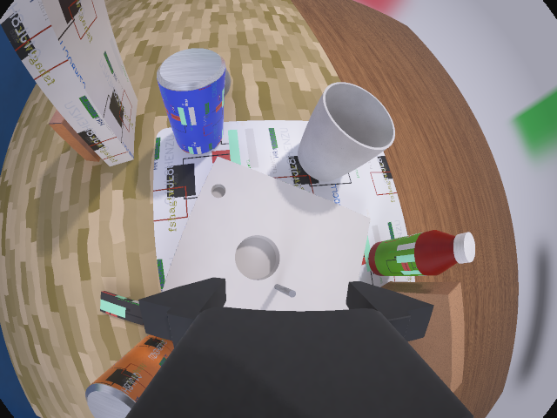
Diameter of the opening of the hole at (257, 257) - 4.8cm
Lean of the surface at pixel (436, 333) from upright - 0°
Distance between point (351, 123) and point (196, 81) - 20.6cm
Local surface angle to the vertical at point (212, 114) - 0°
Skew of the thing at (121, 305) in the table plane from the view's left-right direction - 6°
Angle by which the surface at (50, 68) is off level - 90°
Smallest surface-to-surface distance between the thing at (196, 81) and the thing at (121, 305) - 19.3cm
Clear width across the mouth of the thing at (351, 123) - 8.7cm
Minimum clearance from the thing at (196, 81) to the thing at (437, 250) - 25.5cm
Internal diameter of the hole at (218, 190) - 1.6cm
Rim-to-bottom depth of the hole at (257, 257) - 2.0cm
